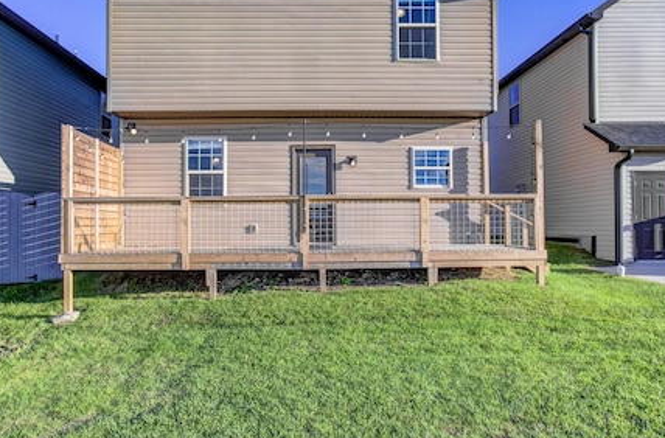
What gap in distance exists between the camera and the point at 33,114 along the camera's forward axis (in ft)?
34.1

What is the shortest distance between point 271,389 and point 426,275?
4350 mm

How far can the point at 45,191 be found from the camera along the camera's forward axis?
36.2 feet

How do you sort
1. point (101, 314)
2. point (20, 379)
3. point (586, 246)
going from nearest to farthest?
1. point (20, 379)
2. point (101, 314)
3. point (586, 246)

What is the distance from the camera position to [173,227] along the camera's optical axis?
29.2 ft

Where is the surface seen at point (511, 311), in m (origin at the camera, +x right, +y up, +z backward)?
(2.32, -1.20, -6.34)

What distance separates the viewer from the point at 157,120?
9.32m

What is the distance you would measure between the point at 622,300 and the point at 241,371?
216 inches

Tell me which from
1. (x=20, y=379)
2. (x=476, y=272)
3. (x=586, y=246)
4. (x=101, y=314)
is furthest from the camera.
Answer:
(x=586, y=246)

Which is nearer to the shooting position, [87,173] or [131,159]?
[87,173]

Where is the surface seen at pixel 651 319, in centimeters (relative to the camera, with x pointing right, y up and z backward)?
(396, -124, -615)

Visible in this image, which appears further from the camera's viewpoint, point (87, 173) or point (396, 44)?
point (396, 44)

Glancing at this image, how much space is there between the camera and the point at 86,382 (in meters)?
4.58

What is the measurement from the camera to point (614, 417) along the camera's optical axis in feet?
12.5

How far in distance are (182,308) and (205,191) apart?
10.8 ft

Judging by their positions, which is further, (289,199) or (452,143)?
(452,143)

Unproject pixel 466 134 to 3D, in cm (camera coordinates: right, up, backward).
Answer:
(269, 172, -970)

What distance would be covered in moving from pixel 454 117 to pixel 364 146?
188 cm

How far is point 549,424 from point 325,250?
13.9 ft

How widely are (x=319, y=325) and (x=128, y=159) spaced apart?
5.68 m

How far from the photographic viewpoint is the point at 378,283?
7765mm

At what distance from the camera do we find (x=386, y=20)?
923cm

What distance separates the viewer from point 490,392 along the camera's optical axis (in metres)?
4.21
